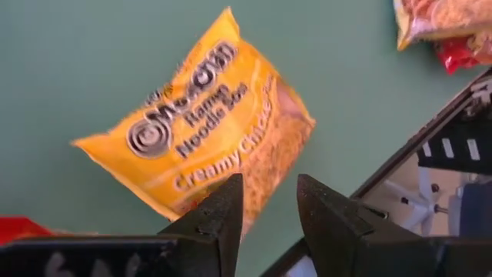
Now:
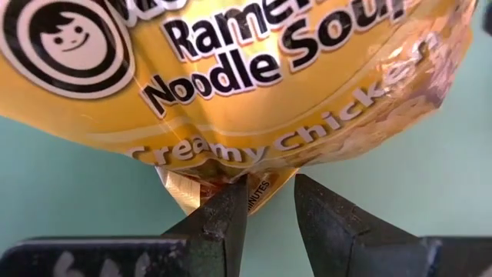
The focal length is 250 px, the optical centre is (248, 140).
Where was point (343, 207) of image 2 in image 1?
on the gripper
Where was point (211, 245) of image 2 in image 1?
on the gripper
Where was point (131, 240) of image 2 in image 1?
on the gripper
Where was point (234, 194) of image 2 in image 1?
on the gripper
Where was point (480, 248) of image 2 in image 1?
on the gripper
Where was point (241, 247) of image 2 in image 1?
on the gripper
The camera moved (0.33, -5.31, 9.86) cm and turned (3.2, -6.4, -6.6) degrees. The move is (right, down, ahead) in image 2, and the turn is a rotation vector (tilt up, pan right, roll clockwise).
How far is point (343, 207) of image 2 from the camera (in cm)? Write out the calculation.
Match in image 1: it moves with the camera, so can't triangulate
Estimated depth ≈ 7.3 cm
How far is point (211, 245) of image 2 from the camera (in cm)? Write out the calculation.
Match in image 1: it moves with the camera, so can't triangulate
Estimated depth ≈ 4.7 cm
